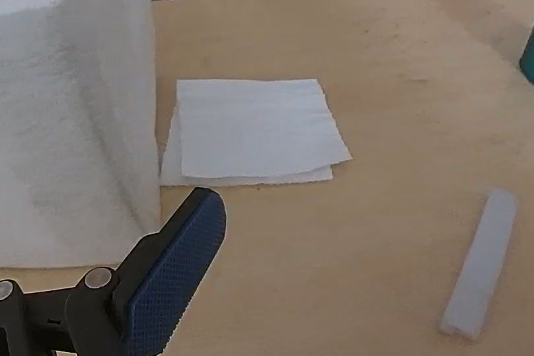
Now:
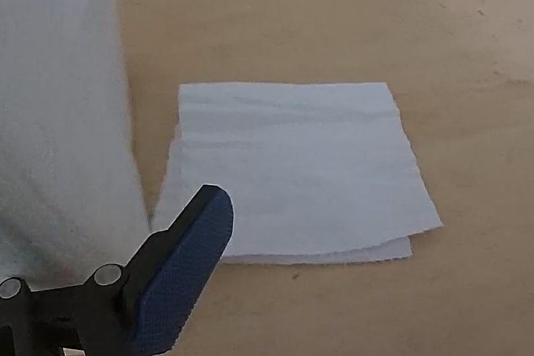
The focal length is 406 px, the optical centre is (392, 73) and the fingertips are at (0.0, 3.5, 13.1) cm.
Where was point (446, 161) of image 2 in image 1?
[358, 125]
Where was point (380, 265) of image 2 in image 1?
[312, 185]
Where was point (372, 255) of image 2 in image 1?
[306, 177]
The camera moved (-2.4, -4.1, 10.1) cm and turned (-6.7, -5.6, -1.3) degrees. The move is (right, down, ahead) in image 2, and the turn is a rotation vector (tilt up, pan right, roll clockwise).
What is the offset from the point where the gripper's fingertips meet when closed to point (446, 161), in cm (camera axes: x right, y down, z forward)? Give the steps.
Match in image 1: (358, 125)
Lens distortion: small
With the camera's turn undone = (358, 125) rotated by (6.7, 5.6, 1.3) degrees = (397, 77)
Disparity in y = 77 − 161 = -84 px
Pixels from centre = 77 − 73 = 4 px
Depth = (focal length × move down − pixels from centre × move ahead) / disparity = (406 × (-4.1) − 4 × 10.1) / (-84) = (-1664.6 − 40.4) / (-84) = -1705 / (-84) = 20.3 cm
Right of the camera ≈ 2.8 cm
Down from the camera ≈ 4.5 cm
Offset = (right, down, depth) − fingertips = (2.8, 4.5, 20.3) − (0.0, 3.5, 13.1) = (2.8, 1.0, 7.2) cm
Is that point where the fingertips would close? no
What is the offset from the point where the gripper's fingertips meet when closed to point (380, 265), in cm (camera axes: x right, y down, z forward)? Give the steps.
Match in image 1: (312, 185)
Lens distortion: too large to triangulate
Depth ≈ 15.9 cm
Right of the camera ≈ -0.5 cm
Down from the camera ≈ 8.2 cm
Offset = (right, down, depth) − fingertips = (-0.5, 8.2, 15.9) − (0.0, 3.5, 13.1) = (-0.5, 4.7, 2.8) cm
Is that point where the fingertips would close? no
